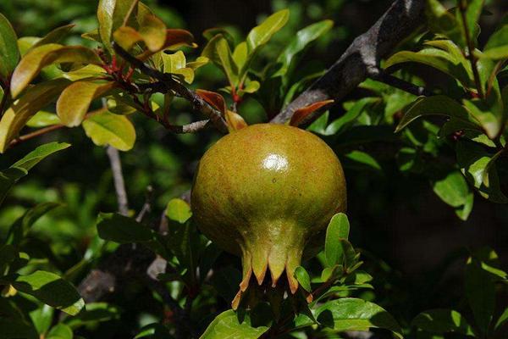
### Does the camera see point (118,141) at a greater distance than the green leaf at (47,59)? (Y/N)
Y.

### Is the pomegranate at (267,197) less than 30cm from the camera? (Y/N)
N.

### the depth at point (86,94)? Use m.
0.515m.

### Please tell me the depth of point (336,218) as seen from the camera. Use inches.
20.9in.

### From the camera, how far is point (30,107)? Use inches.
20.5in.

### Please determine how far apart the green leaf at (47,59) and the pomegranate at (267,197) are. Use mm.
125mm.

